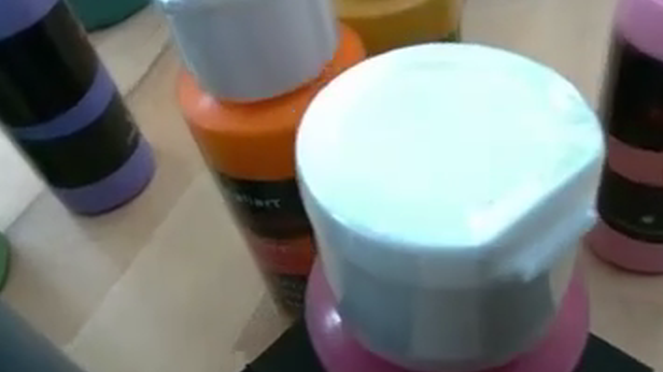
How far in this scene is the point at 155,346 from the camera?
161 mm

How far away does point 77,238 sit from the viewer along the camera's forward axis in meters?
0.193

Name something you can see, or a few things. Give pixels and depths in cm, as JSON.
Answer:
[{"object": "orange bottle", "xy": [254, 98], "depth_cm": 9.6}, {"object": "purple bottle", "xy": [25, 51], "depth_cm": 15.7}, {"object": "magenta bottle", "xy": [449, 303], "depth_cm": 4.8}]

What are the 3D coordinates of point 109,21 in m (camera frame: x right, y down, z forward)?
(-0.096, -0.071, 0.272)

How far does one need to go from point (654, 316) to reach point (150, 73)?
19.8 centimetres

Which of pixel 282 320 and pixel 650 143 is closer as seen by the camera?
pixel 650 143

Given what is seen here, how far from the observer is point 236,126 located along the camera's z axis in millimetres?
98

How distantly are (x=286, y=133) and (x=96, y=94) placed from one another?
10.1 centimetres

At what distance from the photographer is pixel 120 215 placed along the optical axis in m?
0.196

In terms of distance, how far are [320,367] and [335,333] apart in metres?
0.011

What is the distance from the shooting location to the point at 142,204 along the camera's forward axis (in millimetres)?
197

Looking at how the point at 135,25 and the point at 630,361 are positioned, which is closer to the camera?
the point at 630,361

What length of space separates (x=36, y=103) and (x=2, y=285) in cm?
5.9

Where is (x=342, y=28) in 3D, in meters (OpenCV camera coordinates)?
(0.002, -0.026, 0.103)

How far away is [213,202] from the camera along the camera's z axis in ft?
0.631

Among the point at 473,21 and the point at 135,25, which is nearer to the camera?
the point at 473,21

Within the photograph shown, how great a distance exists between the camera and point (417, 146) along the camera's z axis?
0.051 m

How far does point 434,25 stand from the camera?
0.387 feet
